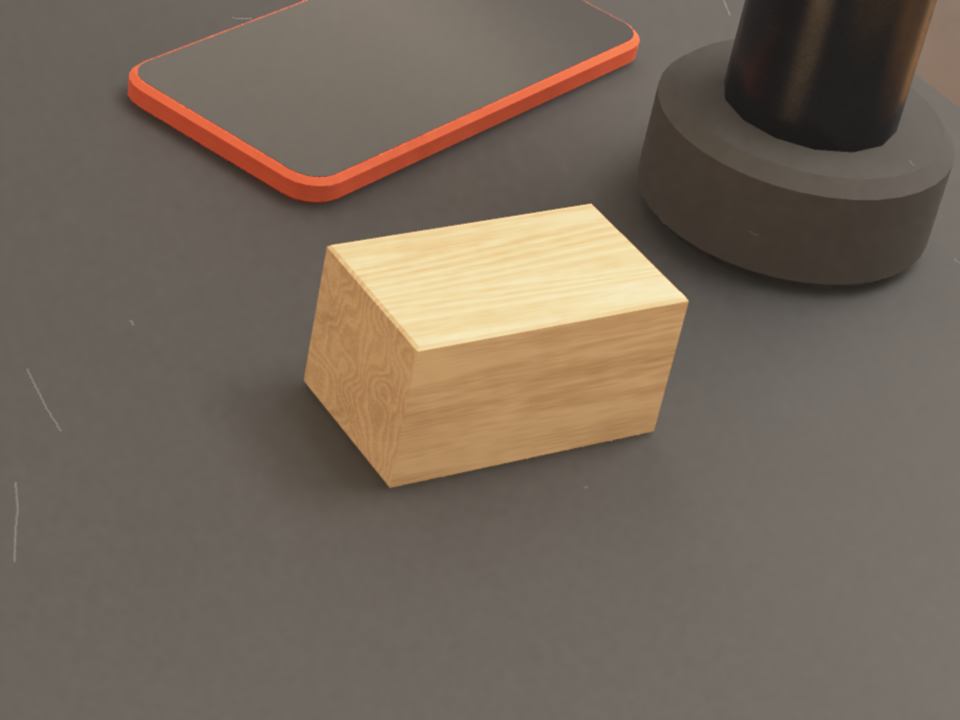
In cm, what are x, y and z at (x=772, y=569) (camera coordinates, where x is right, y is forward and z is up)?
(6.8, 61.2, -4.8)

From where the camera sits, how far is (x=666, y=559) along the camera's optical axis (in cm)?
60.8

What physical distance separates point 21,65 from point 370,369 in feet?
0.61

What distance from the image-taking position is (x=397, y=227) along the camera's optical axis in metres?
0.70

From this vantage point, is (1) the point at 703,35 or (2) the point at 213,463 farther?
(1) the point at 703,35

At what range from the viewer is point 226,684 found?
54.7 cm

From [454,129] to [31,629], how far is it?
0.792 feet

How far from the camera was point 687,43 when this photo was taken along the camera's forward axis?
32.48 inches

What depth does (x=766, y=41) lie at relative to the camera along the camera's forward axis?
27.59 inches

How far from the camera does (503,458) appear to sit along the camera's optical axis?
0.62 metres

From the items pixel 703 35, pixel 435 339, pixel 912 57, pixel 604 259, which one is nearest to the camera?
pixel 435 339

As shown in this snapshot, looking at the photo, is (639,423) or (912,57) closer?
(639,423)

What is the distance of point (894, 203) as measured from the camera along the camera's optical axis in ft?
2.31

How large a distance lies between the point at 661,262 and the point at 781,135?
4.7 centimetres

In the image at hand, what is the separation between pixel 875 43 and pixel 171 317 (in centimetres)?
19.7

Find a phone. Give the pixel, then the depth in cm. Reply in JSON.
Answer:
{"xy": [372, 82], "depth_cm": 75.1}

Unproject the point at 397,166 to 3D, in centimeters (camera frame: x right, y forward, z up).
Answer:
(-2.3, 72.5, 5.3)

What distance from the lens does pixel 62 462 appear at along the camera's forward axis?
0.60 metres
